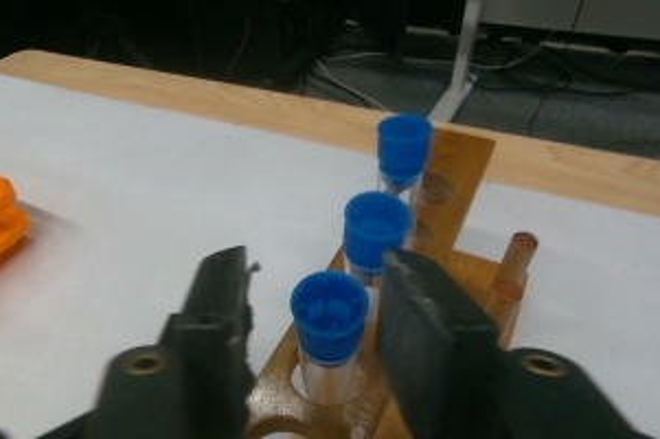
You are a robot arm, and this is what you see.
> What's the camera depth reading for the blue cap near (330, 297) in inches?
3 inches
